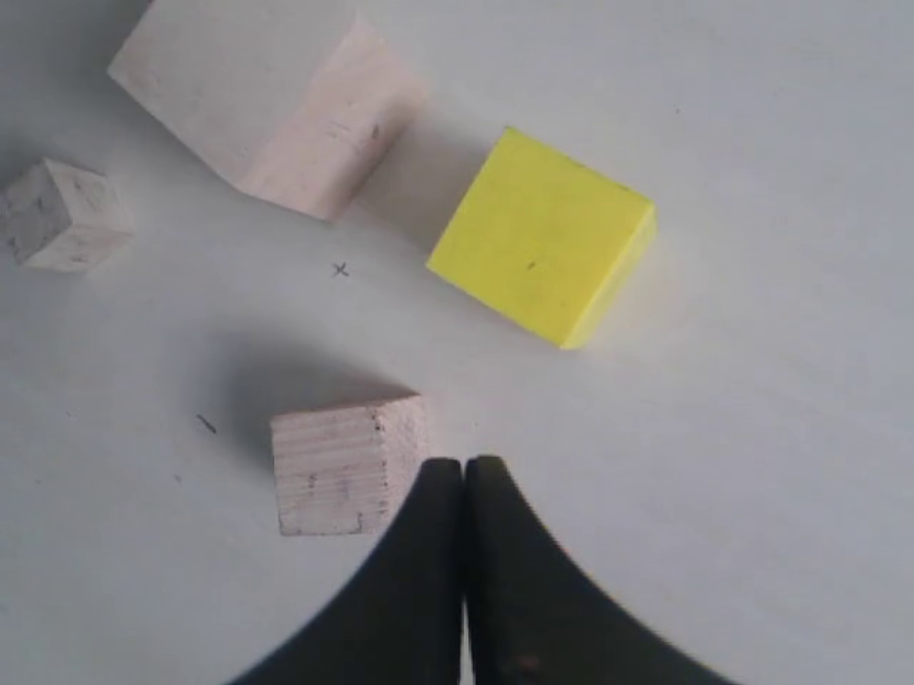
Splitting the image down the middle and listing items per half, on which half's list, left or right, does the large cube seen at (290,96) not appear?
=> right
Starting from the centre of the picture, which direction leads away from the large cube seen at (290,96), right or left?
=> right
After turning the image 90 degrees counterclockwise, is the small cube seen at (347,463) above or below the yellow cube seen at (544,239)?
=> below
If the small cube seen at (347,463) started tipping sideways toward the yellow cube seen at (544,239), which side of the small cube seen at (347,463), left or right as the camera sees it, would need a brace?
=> right
